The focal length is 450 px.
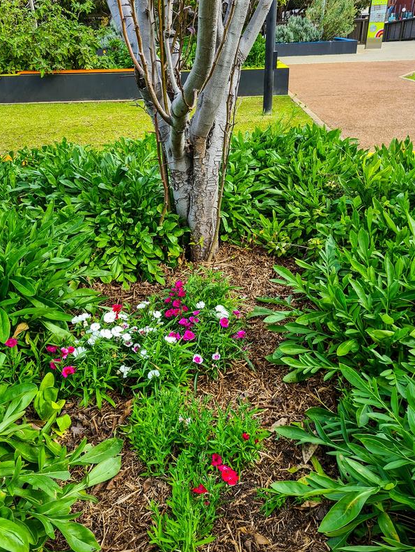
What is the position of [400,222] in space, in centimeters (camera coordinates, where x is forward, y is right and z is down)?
(299, 129, -36)

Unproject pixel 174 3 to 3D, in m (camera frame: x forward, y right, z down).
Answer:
(3.59, -0.27, -2.20)

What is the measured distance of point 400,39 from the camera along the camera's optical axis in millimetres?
34992

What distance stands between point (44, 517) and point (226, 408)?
94 centimetres

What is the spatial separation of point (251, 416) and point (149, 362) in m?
0.57

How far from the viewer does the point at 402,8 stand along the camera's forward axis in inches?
1691

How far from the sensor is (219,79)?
252 centimetres

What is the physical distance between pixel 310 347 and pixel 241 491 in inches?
32.1

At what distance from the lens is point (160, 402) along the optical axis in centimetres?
208

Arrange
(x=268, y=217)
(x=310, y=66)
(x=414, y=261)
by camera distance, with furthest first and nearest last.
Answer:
(x=310, y=66), (x=268, y=217), (x=414, y=261)

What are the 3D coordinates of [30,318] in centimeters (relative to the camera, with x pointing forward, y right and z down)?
(237, -92, 22)

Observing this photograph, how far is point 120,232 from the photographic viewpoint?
309cm

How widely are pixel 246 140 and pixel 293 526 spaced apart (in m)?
3.34

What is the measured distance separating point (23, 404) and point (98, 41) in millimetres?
10783

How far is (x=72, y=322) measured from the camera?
2574 millimetres

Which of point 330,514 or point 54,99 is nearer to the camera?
point 330,514

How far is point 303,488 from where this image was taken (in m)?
1.70

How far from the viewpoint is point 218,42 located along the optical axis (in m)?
2.80

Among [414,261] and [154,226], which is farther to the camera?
[154,226]

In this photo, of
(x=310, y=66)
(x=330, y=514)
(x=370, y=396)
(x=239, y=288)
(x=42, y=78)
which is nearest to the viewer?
(x=330, y=514)

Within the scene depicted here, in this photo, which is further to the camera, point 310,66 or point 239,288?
point 310,66

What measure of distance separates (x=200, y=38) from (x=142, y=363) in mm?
1645

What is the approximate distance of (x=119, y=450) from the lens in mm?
1985
